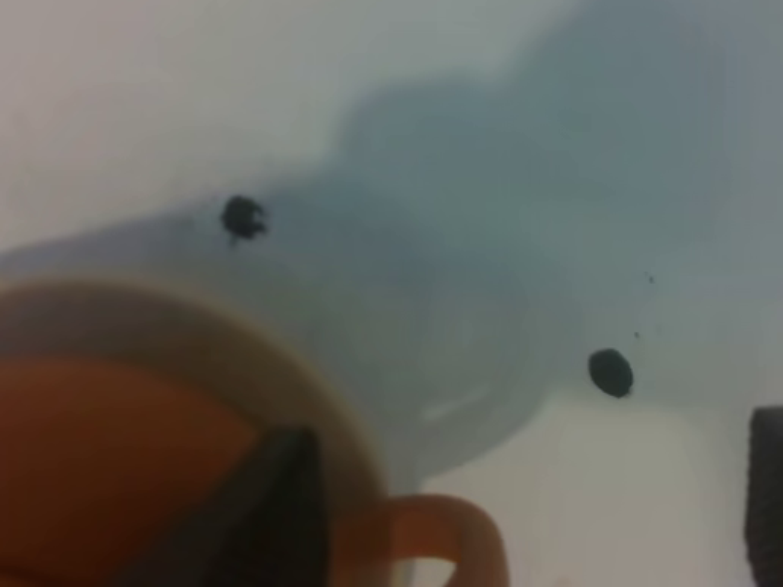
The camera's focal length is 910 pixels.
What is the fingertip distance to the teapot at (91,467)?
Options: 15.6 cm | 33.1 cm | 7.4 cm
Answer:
7.4 cm
